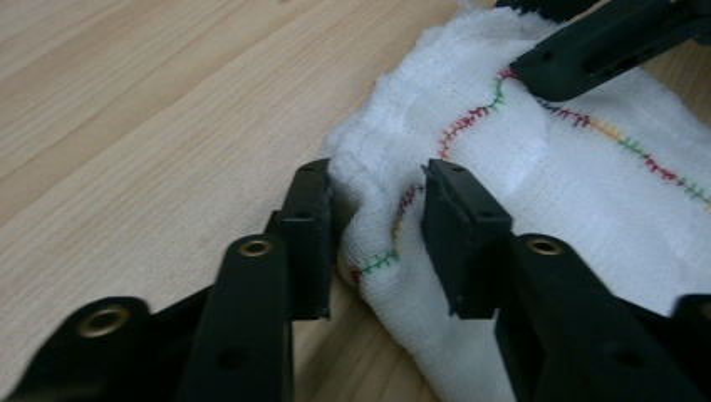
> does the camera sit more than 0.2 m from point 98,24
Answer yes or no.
No.
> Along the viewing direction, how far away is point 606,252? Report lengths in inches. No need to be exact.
4 in.
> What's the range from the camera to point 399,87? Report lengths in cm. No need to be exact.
11 cm.
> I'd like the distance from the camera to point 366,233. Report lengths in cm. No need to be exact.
9 cm.
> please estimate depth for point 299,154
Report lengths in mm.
119 mm.
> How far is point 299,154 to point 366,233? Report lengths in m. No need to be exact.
0.05 m.
